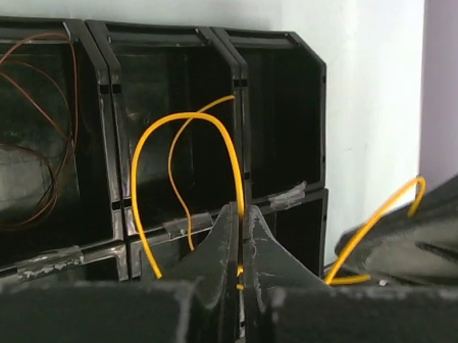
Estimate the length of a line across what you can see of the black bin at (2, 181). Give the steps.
Real size ~ 17.6 cm
Edges: (3, 19), (25, 260)
Apparent size = sqrt((25 - 3)**2 + (260 - 19)**2) = 242 px
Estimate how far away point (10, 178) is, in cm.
33.1
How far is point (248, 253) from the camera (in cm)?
9.8
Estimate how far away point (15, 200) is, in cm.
33.4
